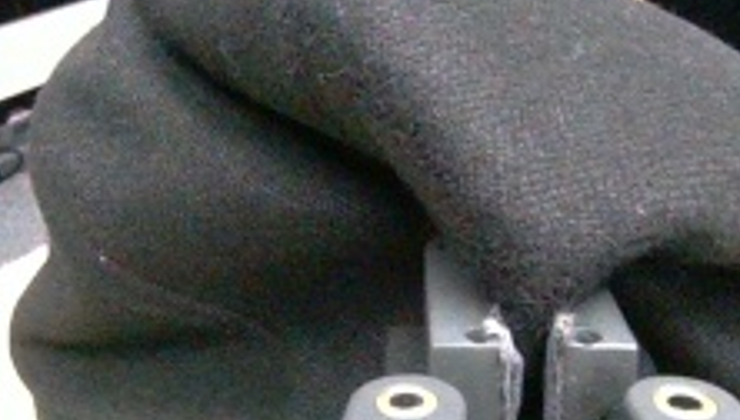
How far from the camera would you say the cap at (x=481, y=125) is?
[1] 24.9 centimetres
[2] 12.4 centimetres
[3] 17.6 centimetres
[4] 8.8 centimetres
4

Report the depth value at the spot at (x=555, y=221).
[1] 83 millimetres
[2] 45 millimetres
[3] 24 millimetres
1

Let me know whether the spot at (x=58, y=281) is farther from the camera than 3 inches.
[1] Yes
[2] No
1

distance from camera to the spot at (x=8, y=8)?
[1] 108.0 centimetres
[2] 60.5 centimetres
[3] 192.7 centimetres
3

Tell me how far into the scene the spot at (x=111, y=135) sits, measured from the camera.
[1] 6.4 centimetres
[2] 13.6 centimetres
2

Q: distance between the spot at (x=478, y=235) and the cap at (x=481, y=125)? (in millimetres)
14 millimetres.

